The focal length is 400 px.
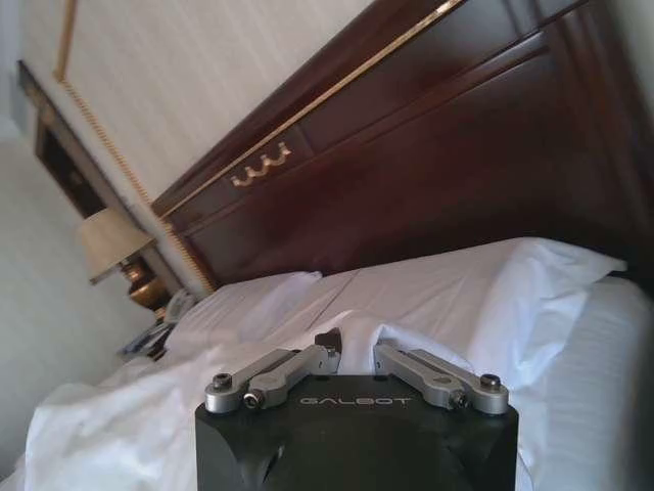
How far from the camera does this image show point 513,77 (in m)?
0.681

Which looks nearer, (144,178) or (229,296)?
(229,296)

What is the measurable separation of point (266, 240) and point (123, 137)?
1.005 m

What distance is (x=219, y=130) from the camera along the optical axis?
1391 millimetres

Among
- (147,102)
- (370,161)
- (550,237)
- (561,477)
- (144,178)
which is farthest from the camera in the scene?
(144,178)

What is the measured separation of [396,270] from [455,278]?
199 millimetres

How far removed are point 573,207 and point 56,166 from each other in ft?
11.620

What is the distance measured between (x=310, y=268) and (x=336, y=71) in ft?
2.364

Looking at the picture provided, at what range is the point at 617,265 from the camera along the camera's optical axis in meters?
0.694

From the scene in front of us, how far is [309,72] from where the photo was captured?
0.942 metres

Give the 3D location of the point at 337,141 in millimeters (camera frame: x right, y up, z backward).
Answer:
(38, 272, -1018)

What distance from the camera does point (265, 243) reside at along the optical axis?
154.1cm

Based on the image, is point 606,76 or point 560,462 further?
point 606,76

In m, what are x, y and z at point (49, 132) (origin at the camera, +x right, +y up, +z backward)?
(-1.862, 0.793, -2.706)

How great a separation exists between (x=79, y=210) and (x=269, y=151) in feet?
8.944

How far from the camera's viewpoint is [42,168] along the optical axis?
10.585 ft

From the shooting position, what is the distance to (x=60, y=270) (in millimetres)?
3202

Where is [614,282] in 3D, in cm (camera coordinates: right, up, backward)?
(50.3, -5.9, -68.4)

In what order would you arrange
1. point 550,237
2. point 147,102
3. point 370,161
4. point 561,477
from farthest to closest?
point 147,102, point 370,161, point 550,237, point 561,477

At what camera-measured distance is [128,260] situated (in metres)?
2.313

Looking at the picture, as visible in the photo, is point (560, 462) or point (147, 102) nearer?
point (560, 462)

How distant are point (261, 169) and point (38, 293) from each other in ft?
9.113

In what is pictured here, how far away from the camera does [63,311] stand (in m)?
3.176
